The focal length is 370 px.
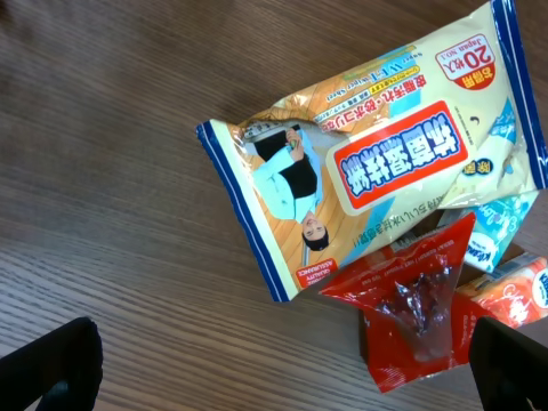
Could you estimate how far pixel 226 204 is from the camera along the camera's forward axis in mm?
274

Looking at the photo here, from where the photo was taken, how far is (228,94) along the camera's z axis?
25.7 cm

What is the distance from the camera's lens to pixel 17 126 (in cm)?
24.6

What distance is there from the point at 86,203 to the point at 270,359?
0.19 metres

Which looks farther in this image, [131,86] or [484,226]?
[484,226]

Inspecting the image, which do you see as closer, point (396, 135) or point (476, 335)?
point (476, 335)

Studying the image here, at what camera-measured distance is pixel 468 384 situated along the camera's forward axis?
0.34 meters

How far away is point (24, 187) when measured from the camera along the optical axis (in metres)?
0.26

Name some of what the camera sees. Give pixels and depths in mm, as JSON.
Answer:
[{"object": "red pouch", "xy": [417, 308], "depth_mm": 239}]

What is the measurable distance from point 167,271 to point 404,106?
0.20 meters

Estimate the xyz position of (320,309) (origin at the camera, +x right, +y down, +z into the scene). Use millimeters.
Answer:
(38, 86, 302)

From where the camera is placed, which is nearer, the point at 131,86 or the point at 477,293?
the point at 131,86

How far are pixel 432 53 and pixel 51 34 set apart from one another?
24.3 cm

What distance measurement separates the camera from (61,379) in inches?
3.20

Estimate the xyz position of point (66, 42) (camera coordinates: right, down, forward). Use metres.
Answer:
(-0.131, -0.103, 0.238)

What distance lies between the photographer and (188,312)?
0.950 ft

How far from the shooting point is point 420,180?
9.67 inches
